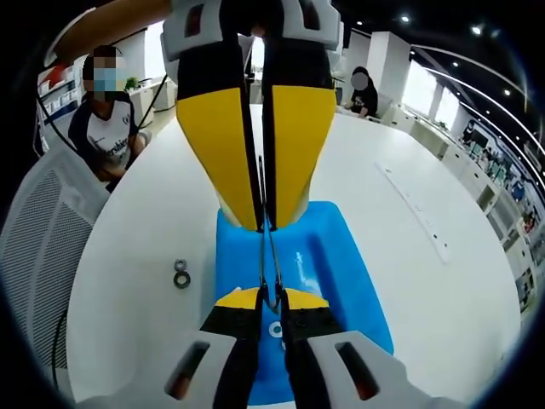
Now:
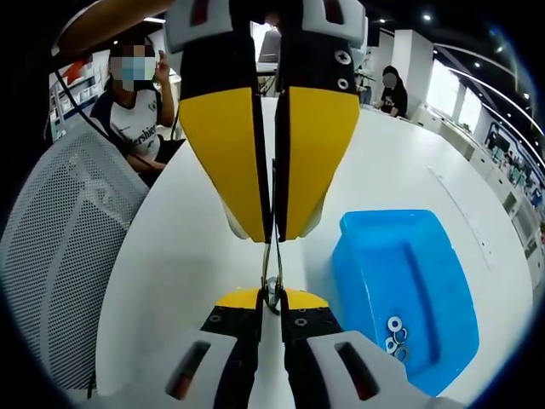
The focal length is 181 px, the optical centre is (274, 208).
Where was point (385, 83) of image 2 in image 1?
[354, 85]
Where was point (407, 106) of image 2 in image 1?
[377, 105]
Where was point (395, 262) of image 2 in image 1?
[296, 253]
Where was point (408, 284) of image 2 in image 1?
[309, 275]
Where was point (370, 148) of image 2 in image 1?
hidden
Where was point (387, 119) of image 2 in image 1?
[343, 119]
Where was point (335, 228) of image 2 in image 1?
hidden
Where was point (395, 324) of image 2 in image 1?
hidden
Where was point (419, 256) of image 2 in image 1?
[325, 249]
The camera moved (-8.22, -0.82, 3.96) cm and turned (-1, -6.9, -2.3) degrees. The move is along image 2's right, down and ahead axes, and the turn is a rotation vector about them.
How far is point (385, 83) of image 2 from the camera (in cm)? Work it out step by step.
Match in image 1: (354, 85)
Lens distortion: too large to triangulate
Estimated depth ≈ 139.7 cm
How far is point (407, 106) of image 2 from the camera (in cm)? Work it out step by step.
Match in image 1: (377, 105)
Lens distortion: too large to triangulate
Estimated depth ≈ 151.9 cm
